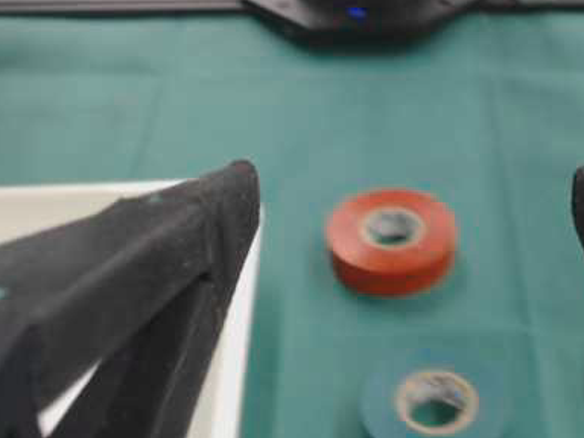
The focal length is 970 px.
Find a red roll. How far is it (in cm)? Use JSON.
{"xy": [391, 238], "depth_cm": 58.6}
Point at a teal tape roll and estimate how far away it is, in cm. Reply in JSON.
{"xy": [435, 403], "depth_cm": 48.2}
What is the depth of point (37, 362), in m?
0.092
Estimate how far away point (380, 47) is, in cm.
77.2
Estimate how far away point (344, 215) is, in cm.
57.6
